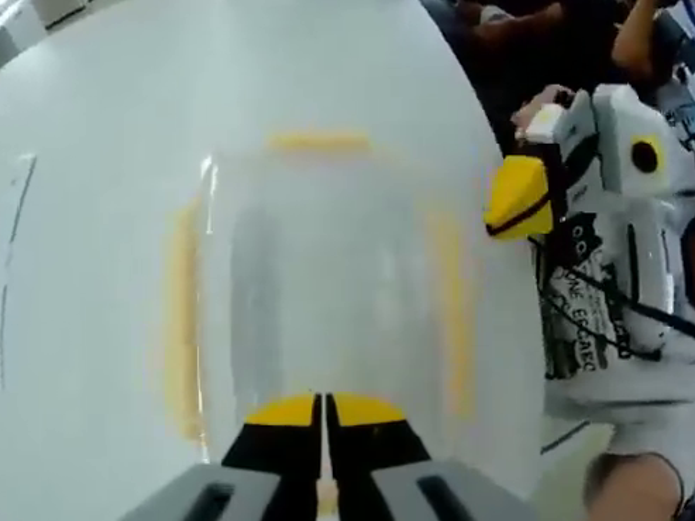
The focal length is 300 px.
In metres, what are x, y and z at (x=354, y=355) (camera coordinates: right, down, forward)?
(0.006, 0.068, 0.206)

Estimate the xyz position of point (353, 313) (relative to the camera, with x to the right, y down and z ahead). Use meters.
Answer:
(0.004, 0.038, 0.214)

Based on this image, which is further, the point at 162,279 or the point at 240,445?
the point at 162,279

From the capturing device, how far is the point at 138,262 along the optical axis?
197 mm

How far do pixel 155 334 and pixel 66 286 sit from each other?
0.367ft

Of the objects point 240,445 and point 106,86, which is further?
point 106,86

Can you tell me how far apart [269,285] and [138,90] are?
0.929ft

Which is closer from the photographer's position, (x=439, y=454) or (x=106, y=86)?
(x=439, y=454)

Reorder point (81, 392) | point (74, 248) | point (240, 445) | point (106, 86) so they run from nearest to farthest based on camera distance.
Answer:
1. point (240, 445)
2. point (81, 392)
3. point (74, 248)
4. point (106, 86)

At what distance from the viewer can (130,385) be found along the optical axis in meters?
0.171

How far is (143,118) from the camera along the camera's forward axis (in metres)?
0.230

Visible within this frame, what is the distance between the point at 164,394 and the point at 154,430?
3.4 cm

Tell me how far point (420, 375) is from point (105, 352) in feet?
0.829

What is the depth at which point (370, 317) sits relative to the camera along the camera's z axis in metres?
0.215

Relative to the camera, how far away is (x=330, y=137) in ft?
0.825

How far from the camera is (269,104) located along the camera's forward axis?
253mm

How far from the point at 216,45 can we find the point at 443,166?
305mm

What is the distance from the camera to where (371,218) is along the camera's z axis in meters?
0.236

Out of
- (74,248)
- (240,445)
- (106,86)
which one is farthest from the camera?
(106,86)

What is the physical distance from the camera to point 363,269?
8.81 inches

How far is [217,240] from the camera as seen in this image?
0.212 m

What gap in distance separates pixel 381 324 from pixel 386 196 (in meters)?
0.104

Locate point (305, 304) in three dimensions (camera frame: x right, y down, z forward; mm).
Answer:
(-30, 32, 210)
